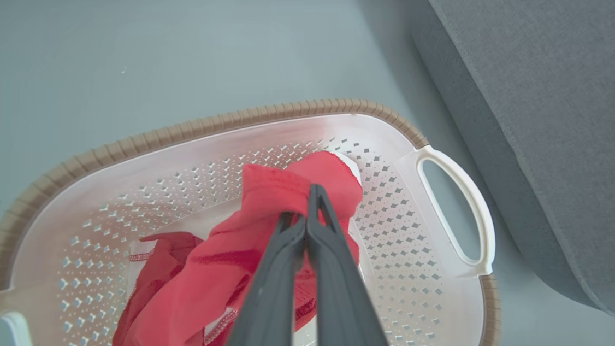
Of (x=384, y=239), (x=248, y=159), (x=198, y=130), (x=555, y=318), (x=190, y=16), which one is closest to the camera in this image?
(x=198, y=130)

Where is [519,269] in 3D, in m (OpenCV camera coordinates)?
(0.351, 0.159, 0.420)

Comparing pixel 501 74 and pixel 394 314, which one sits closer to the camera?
pixel 394 314

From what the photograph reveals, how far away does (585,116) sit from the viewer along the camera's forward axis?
0.268 meters

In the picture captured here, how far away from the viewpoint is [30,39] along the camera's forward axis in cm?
29.0

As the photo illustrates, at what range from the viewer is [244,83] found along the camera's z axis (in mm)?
370

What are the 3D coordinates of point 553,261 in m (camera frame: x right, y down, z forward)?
(0.313, 0.112, 0.321)

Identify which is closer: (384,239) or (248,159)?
(248,159)

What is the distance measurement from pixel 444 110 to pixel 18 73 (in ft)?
2.007

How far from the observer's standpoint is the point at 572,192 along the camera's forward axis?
0.290 metres

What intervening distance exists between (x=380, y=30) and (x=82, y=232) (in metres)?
0.527

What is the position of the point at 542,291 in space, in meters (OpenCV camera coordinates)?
(0.397, 0.200, 0.423)

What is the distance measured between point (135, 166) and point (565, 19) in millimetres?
434

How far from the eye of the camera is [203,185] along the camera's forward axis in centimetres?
24.7

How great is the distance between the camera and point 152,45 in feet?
1.116

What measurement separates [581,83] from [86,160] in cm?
44.6

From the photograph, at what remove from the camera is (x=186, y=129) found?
18.9 centimetres

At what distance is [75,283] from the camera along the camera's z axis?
166 millimetres

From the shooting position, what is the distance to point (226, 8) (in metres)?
0.395

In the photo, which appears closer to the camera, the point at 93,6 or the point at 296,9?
the point at 93,6

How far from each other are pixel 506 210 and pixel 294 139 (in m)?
0.332

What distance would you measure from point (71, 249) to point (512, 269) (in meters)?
0.563

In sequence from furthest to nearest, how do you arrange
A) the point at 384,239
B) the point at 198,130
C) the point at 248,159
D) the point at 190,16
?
the point at 190,16 > the point at 384,239 > the point at 248,159 > the point at 198,130
